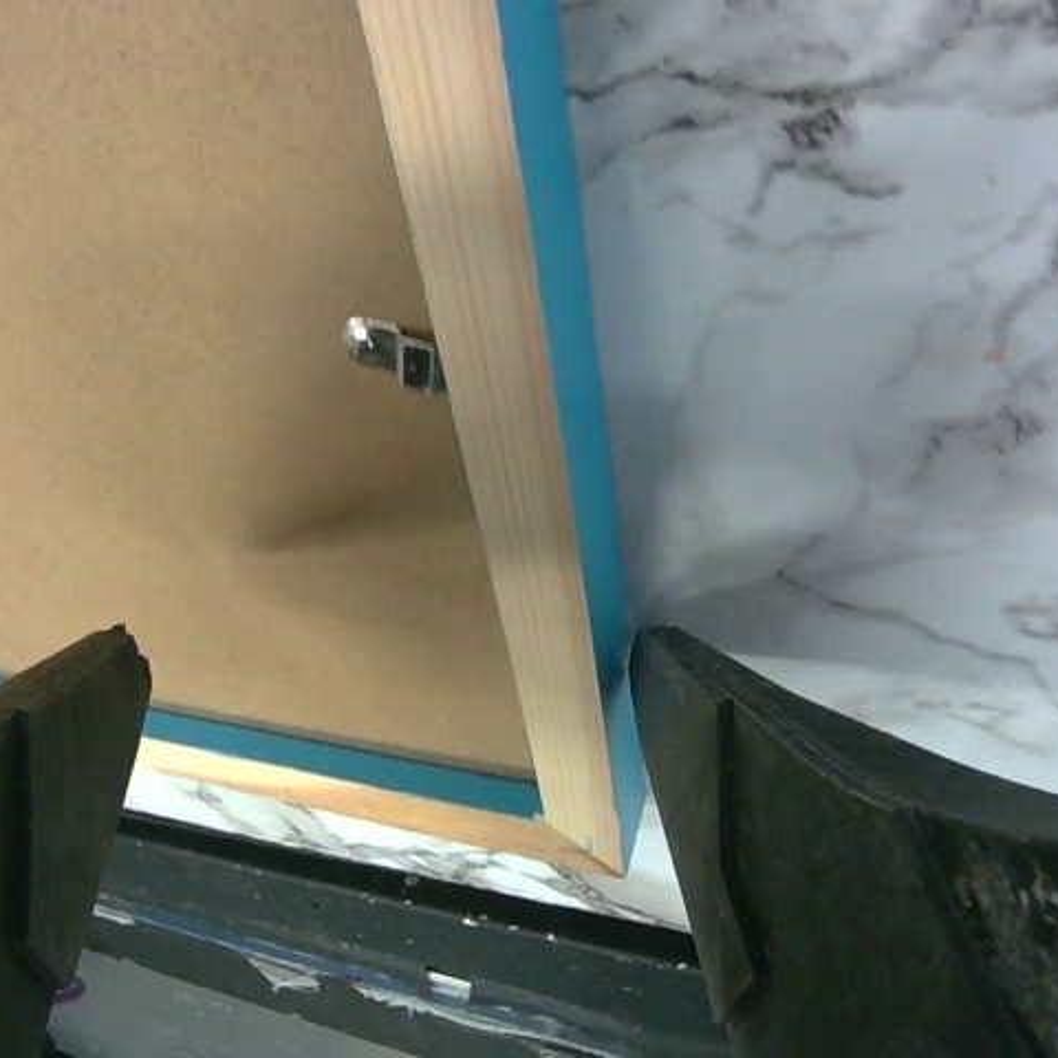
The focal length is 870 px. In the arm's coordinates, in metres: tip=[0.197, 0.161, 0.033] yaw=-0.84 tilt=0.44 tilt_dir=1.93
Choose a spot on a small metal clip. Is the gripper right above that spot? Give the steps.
Small metal clip: pixel (375, 342)
Spot straight below the gripper: (420, 592)
Error right in the image ~ -0.007 m
Error up in the image ~ 0.049 m
Image right, in the arm's axes = (cos(yaw), sin(yaw)) = (cos(-0.84), sin(-0.84)) = (0.667, -0.745)
Image up, in the arm's axes = (-sin(yaw), cos(yaw)) = (0.745, 0.667)
Move = error right * image right + error up * image up = -0.007 * (0.667, -0.745) + 0.049 * (0.745, 0.667) = (0.032, 0.038) m
New position = tip + move = (0.197, 0.161) + (0.032, 0.038) = (0.229, 0.199) m
Distance to move = sqrt(0.032**2 + 0.038**2) = 0.050 m
Lined up (within 0.02 m)? 0.050 >= 0.02, so no
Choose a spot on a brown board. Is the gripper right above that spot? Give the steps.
Brown board: pixel (47, 254)
Spot straight below the gripper: (420, 592)
Error right in the image ~ -0.067 m
Error up in the image ~ 0.054 m
Image right, in the arm's axes = (cos(yaw), sin(yaw)) = (cos(-0.84), sin(-0.84)) = (0.667, -0.745)
Image up, in the arm's axes = (-sin(yaw), cos(yaw)) = (0.745, 0.667)
Move = error right * image right + error up * image up = -0.067 * (0.667, -0.745) + 0.054 * (0.745, 0.667) = (-0.004, 0.086) m
New position = tip + move = (0.197, 0.161) + (-0.004, 0.086) = (0.193, 0.247) m
Distance to move = sqrt((-0.004)**2 + 0.086**2) = 0.086 m
Lined up (within 0.02 m)? 0.086 >= 0.02, so no
